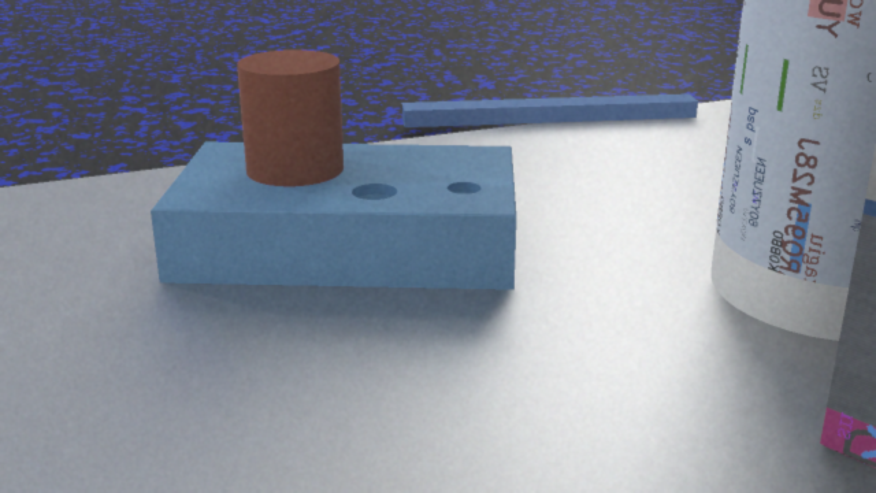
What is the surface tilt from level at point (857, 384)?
Roughly 90 degrees.
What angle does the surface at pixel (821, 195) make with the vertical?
Roughly 0 degrees.
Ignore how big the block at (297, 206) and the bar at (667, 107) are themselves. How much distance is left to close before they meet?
Roughly 0.09 m.
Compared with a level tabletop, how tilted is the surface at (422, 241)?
Roughly 90 degrees.
